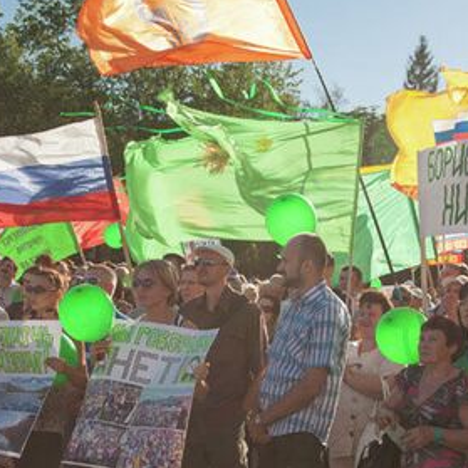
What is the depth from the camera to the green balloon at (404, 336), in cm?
571.5
